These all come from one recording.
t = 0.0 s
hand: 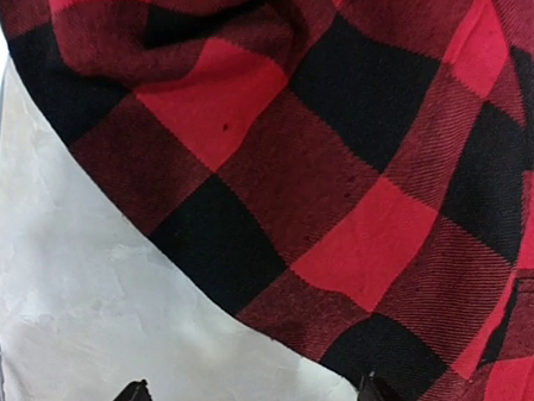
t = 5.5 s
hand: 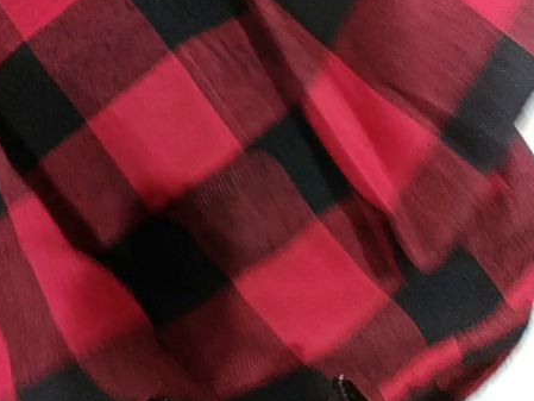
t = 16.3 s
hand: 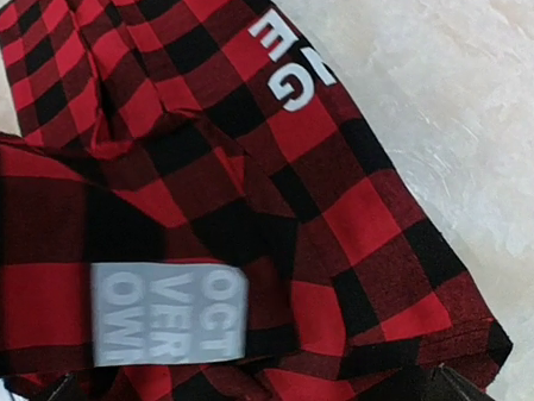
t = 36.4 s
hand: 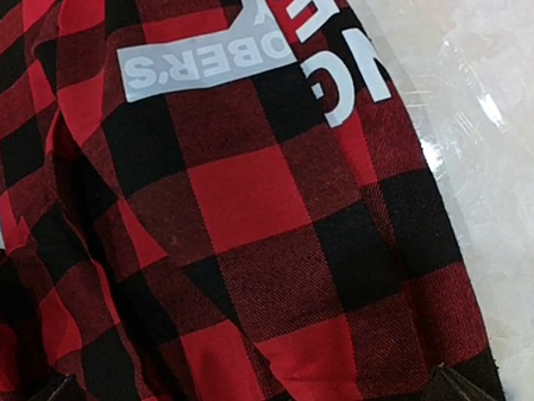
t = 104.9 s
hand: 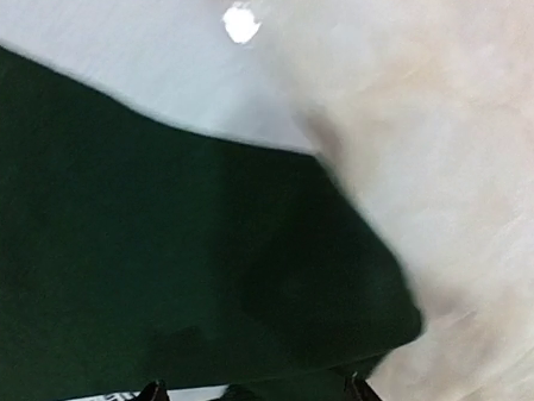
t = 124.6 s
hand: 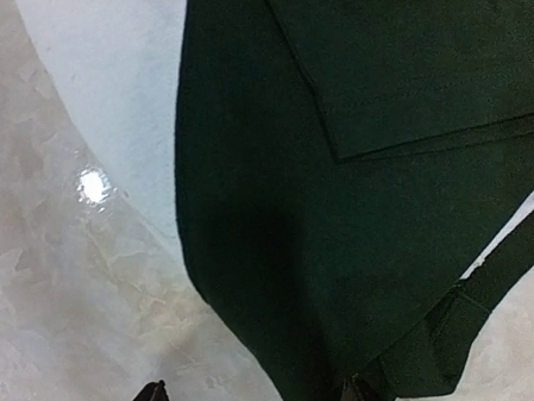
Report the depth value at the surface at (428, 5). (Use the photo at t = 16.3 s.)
265 mm
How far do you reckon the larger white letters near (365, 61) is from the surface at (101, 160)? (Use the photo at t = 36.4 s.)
126 mm
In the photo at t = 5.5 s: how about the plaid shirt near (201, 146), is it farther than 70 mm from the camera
yes
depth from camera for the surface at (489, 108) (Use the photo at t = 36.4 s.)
155 mm
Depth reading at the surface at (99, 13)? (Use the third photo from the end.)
203 mm
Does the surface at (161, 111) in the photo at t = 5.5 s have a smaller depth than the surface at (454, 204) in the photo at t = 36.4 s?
yes
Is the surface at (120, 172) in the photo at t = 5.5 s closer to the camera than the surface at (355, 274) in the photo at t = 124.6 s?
yes
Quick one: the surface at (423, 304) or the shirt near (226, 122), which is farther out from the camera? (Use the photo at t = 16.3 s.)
the shirt near (226, 122)
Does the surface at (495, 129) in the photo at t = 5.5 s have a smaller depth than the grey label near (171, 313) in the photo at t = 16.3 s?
yes
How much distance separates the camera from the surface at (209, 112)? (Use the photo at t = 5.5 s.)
134 mm
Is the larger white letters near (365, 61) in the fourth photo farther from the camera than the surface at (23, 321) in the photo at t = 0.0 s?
yes
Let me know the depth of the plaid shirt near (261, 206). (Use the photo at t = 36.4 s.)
156 mm
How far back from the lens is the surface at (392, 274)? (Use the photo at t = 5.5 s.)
142 mm
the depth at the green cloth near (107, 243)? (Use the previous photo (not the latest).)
133 mm
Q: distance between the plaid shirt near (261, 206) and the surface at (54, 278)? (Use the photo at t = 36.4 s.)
129 mm
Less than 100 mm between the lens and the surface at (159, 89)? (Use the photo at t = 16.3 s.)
no
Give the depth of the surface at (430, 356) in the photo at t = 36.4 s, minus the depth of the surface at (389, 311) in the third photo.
-81 mm
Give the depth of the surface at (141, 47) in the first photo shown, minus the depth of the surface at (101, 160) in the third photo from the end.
-73 mm
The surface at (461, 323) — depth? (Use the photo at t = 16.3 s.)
193 mm
